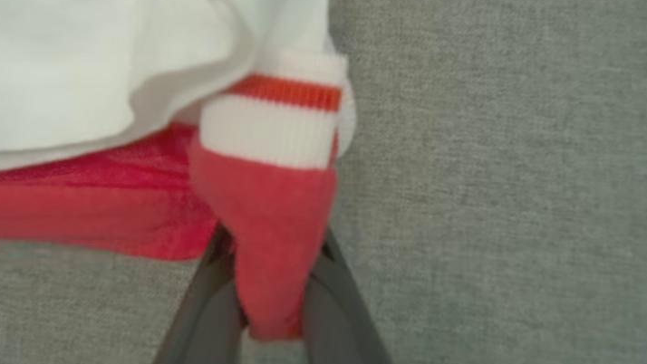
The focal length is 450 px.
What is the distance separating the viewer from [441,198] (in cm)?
12.9

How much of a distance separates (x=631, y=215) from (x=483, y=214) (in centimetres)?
3.9

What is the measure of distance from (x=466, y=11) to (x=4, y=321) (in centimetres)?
16.5

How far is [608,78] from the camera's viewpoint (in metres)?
0.14

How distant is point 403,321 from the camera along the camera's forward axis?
0.12 meters

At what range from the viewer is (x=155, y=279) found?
12.3cm

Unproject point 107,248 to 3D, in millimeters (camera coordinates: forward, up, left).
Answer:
(122, -20, 62)

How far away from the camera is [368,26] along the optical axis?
0.448 feet

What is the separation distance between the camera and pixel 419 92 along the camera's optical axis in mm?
134

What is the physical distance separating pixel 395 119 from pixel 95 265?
0.10 m

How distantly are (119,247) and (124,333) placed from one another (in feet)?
0.08

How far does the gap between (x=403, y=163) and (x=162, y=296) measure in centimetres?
7.7

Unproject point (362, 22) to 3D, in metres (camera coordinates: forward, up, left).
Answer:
(0.137, 0.049, -0.012)

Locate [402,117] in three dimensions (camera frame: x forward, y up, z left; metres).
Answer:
(0.132, 0.019, -0.022)

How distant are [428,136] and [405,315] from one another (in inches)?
1.94

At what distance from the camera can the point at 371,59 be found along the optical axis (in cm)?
13.5

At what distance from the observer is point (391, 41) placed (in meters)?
0.14

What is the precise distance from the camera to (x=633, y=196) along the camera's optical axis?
13.3cm
